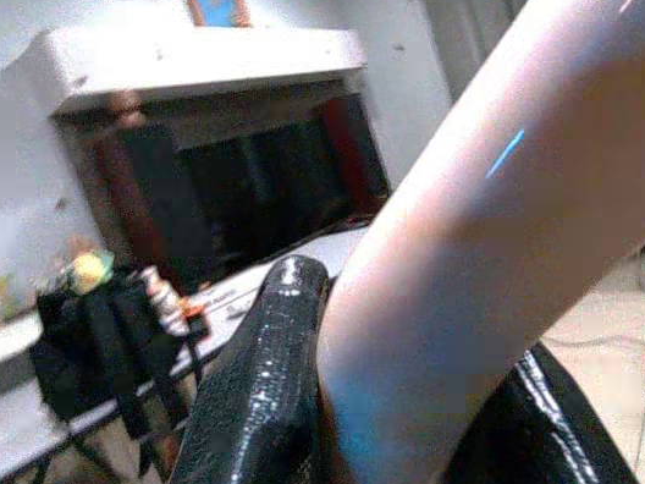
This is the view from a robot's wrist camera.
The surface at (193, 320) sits 119.0cm from the camera.
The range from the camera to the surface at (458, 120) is 6.0cm.
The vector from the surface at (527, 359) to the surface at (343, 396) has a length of 2.5cm.
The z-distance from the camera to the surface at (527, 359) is 6.5cm.
